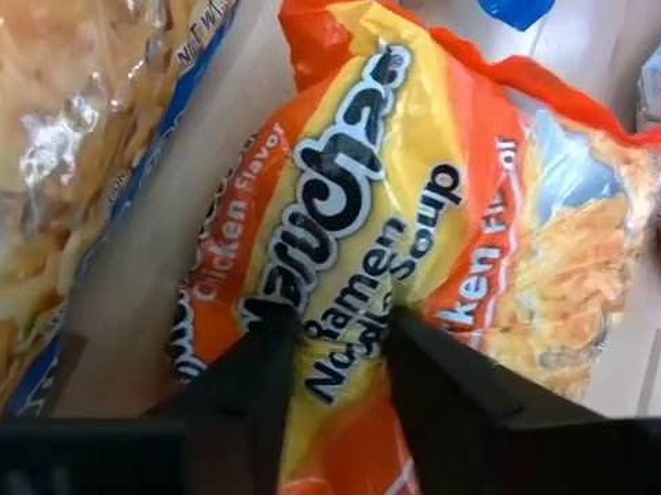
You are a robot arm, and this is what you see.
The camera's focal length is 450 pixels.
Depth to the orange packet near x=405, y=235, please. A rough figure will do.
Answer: Measured from the camera, the orange packet near x=405, y=235 is 87 mm away.
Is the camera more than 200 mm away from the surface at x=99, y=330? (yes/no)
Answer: no
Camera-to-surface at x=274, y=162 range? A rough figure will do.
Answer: The distance between the camera and the surface at x=274, y=162 comes out to 86 mm.
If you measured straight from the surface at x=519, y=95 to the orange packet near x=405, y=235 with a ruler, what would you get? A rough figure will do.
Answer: Straight-line distance, the surface at x=519, y=95 to the orange packet near x=405, y=235: 46 mm.
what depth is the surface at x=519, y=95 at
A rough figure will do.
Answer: The picture puts the surface at x=519, y=95 at a depth of 104 mm.
